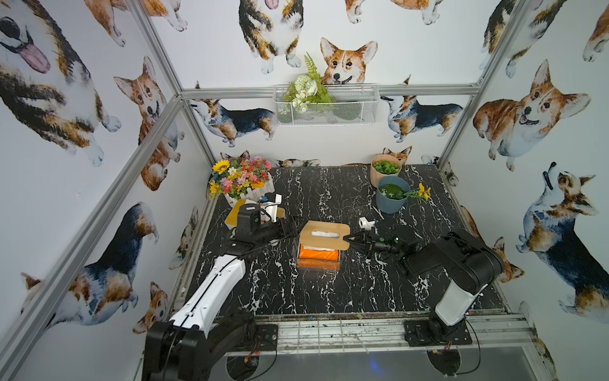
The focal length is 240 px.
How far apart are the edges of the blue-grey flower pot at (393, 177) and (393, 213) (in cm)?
15.8
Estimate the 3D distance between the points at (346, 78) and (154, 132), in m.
0.710
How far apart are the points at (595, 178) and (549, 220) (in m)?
0.164
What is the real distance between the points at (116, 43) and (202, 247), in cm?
72.1
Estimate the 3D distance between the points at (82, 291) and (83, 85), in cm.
48.0
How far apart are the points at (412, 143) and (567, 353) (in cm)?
89.5
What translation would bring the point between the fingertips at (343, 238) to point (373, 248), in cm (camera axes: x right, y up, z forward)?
9.1, -2.0, -4.4
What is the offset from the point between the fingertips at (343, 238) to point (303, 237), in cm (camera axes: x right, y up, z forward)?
-14.0, 0.5, 0.0
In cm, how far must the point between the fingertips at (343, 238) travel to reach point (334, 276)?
17.2
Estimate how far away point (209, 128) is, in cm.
107.9
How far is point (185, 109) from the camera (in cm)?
96.9
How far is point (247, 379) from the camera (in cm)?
68.9
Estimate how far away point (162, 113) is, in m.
0.840
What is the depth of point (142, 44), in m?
0.771
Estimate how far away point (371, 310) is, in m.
0.808
